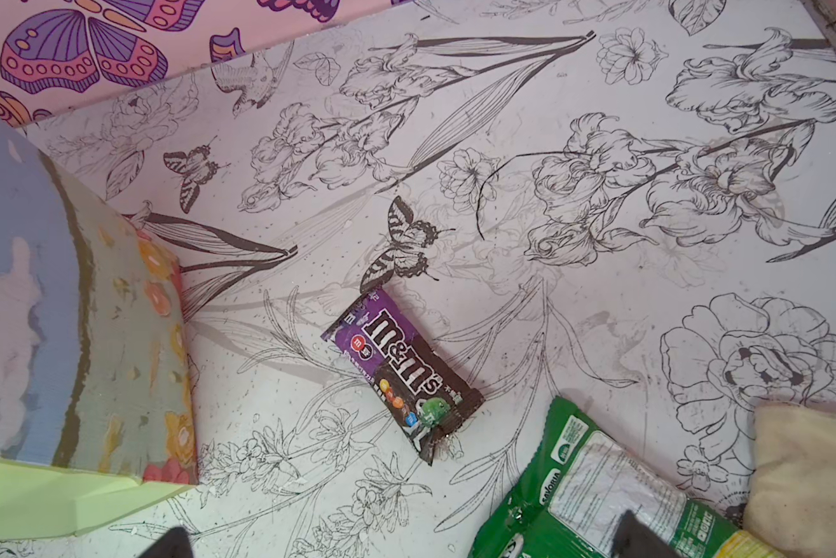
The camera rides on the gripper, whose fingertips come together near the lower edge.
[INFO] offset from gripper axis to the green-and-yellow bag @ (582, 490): Right: 10 centimeters and down: 11 centimeters.
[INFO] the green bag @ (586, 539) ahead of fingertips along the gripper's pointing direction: 9 centimeters.
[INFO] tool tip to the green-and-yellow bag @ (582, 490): 19 centimeters.
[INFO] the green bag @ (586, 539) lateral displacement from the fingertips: Right: 10 centimeters.
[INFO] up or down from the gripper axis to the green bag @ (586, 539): Down.
